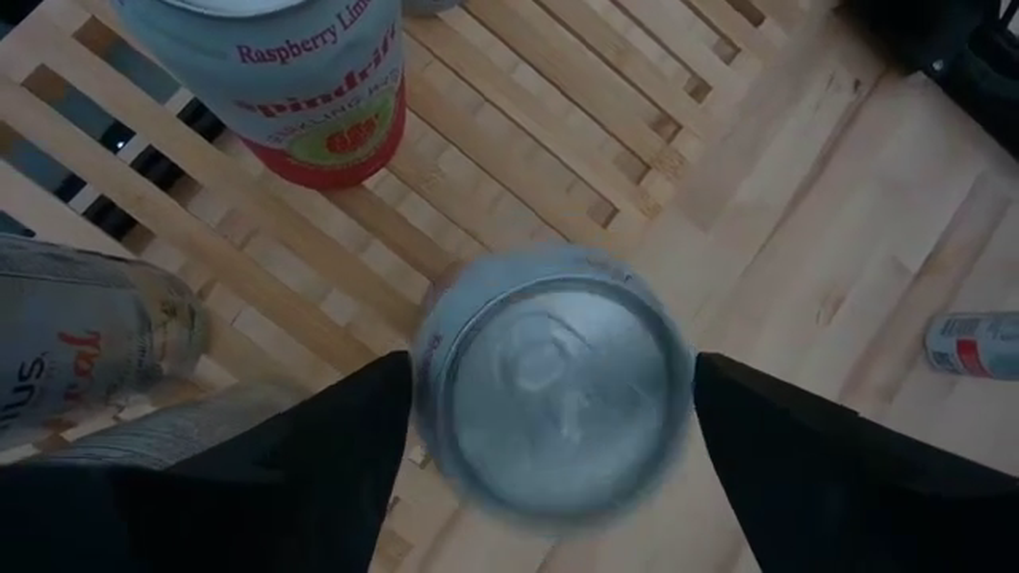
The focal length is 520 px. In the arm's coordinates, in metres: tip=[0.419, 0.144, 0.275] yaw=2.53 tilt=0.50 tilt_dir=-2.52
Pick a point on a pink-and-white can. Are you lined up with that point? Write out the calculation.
Pink-and-white can: pixel (550, 400)
Where the gripper would land: (560, 380)
Offset right in the image ≈ -0.005 m
Offset up in the image ≈ -0.003 m
Image right, in the arm's axes = (cos(yaw), sin(yaw)) = (cos(2.53), sin(2.53)) = (-0.819, 0.574)
Image up, in the arm's axes = (-sin(yaw), cos(yaw)) = (-0.574, -0.819)
Move = offset right × image right + offset up × image up = -0.005 × (-0.819, 0.574) + (-0.003) × (-0.574, -0.819) = (0.006, 0.000) m
Goal = tip + move = (0.419, 0.144) + (0.006, 0.000) = (0.425, 0.144) m
Length of the move = √(0.006² + 0.000²) = 0.006 m
Lined up (within 0.02 m)? 0.006 < 0.02, so yes
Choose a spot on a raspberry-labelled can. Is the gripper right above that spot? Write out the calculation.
Raspberry-labelled can: pixel (295, 80)
Where the gripper would land: (560, 380)
Offset right in the image ≈ -0.059 m
Offset up in the image ≈ 0.069 m
Image right, in the arm's axes = (cos(yaw), sin(yaw)) = (cos(2.53), sin(2.53)) = (-0.819, 0.574)
Image up, in the arm's axes = (-sin(yaw), cos(yaw)) = (-0.574, -0.819)
Move = offset right × image right + offset up × image up = -0.059 × (-0.819, 0.574) + 0.069 × (-0.574, -0.819) = (0.009, -0.090) m
Goal = tip + move = (0.419, 0.144) + (0.009, -0.090) = (0.428, 0.054) m
Length of the move = √(0.009² + (-0.090)²) = 0.090 m
Lined up (within 0.02 m)? 0.090 ≥ 0.02, so no
